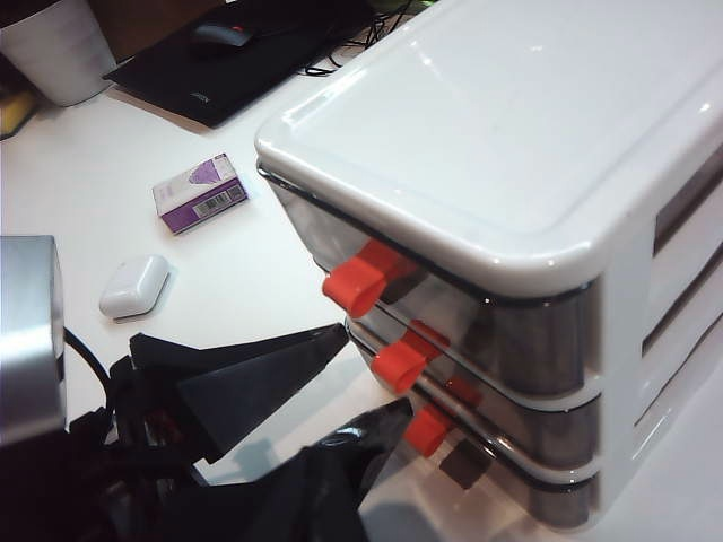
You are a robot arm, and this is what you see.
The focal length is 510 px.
Prompt: From where this photo was taken, how far away is point (x=80, y=110)?
Response: roughly 31.3 inches

Prompt: Guess how far point (x=488, y=444) is from the lens.
Response: roughly 7.7 inches

Prompt: Measure the straight-line distance from point (x=479, y=369) to point (x=355, y=238).
Response: roughly 2.1 inches

Prompt: What's the z-distance of point (x=355, y=238) from the camera?
Response: roughly 6.3 inches

